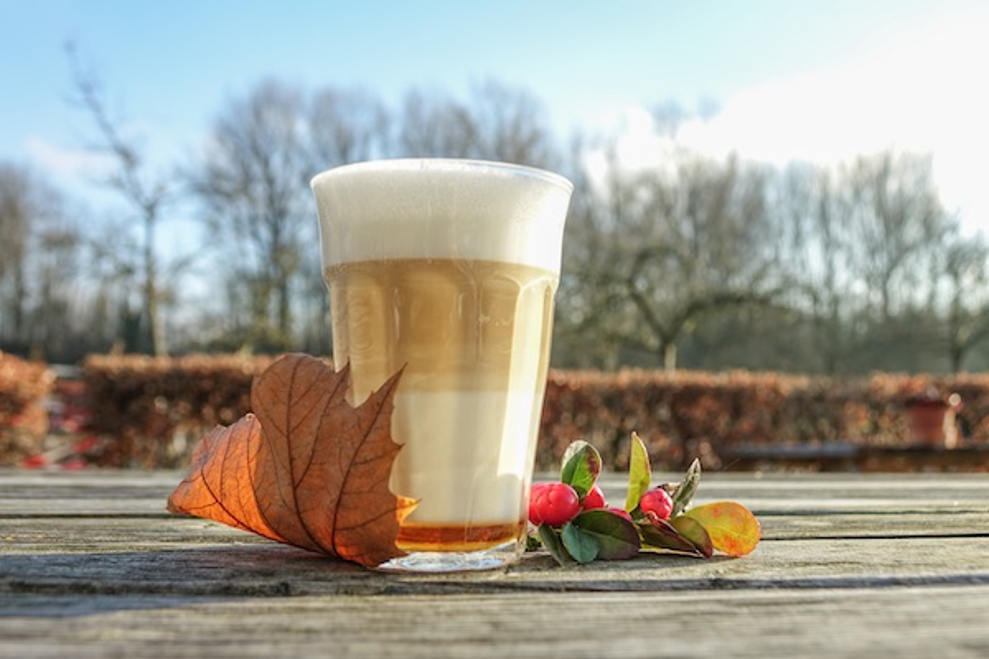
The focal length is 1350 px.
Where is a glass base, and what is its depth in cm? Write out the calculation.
Pixel: (455, 560)
Opposite edges: (378, 567), (520, 556)
Apparent size = sqrt((520 - 378)**2 + (567 - 556)**2) = 142 px
Real size ~ 4.4 cm
Distance = focal length * real size / apparent size = 1350 * 4.4 / 142 = 41.8 cm
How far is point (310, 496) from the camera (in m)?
0.406
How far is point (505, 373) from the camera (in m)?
0.440
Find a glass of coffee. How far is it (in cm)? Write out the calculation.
Pixel: (447, 336)
Opposite edges: (431, 158), (473, 567)
Apparent size = sqrt((473 - 431)**2 + (567 - 158)**2) = 411 px
Real size ~ 13.3 cm
Distance = focal length * real size / apparent size = 1350 * 13.3 / 411 = 43.7 cm
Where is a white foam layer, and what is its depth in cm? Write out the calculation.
Pixel: (440, 211)
Opposite edges: (318, 208), (566, 214)
Apparent size = sqrt((566 - 318)**2 + (214 - 208)**2) = 248 px
Real size ~ 8.0 cm
Distance = focal length * real size / apparent size = 1350 * 8.0 / 248 = 43.5 cm
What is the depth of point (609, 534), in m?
0.430
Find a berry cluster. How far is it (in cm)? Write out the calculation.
Pixel: (633, 523)
Opposite edges: (529, 503), (759, 529)
Apparent size = sqrt((759 - 529)**2 + (529 - 503)**2) = 231 px
Real size ~ 7.4 cm
Distance = focal length * real size / apparent size = 1350 * 7.4 / 231 = 43.2 cm
